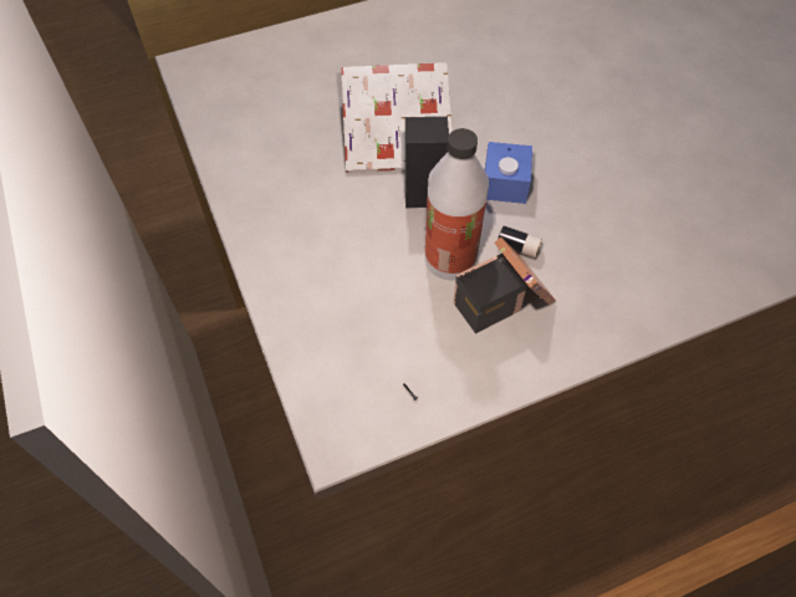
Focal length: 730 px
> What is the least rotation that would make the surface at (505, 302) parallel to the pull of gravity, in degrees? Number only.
1
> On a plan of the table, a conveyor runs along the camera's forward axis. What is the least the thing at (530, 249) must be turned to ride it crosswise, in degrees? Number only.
24
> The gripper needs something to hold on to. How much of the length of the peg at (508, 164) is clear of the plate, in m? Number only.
0.006
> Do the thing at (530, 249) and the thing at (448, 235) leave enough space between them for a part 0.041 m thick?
Nope.
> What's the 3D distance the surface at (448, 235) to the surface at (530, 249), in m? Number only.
0.128
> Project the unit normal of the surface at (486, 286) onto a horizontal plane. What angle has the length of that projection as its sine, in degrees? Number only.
0
